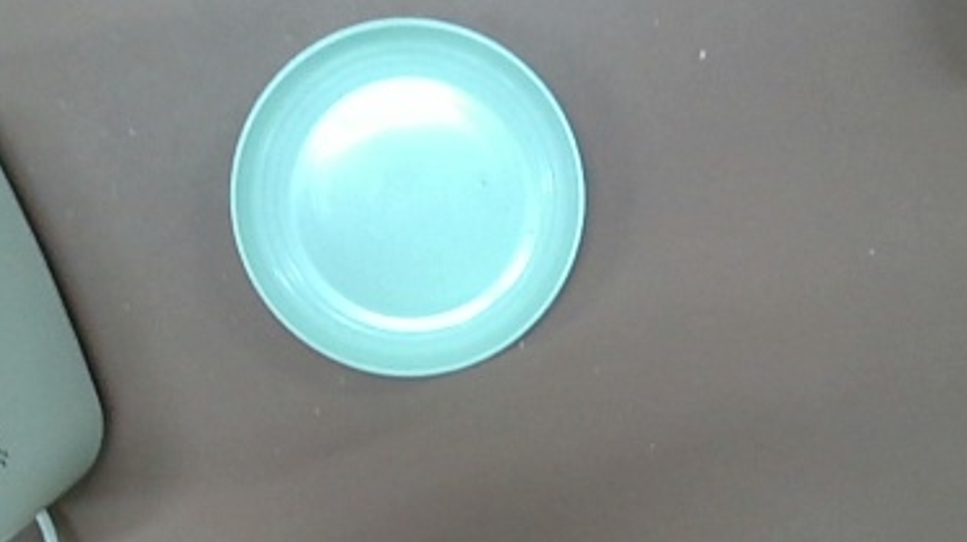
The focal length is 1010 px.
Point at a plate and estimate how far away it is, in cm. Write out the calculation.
Position in the image: (408, 169)
Edge pixels: (282, 72), (533, 323)
Span in the image = √((533 - 282)² + (323 - 72)²) = 355 px
Real span ≈ 19.9 cm
Depth = focal length · real span / span in the image = 1010 · 19.9 / 355 = 56.6 cm
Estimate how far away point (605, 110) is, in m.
0.581
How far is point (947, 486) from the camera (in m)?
0.622
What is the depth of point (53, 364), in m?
0.542
